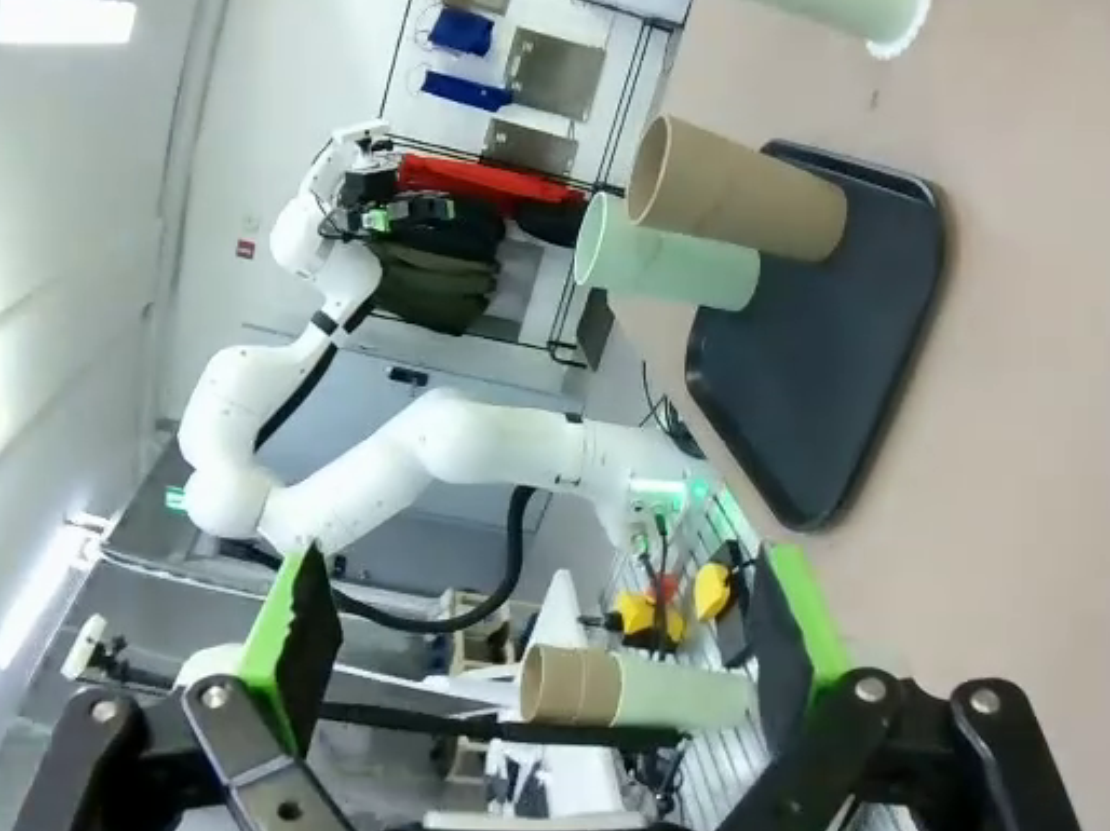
which nearer the tall brown matte tumbler vs the green cup @ (620, 255) = tall brown matte tumbler
the tall brown matte tumbler grasp width (millimeters) = 69
Euclidean distance the tall brown matte tumbler @ (698, 184) to the green cup @ (620, 255) (millimeters) = 140
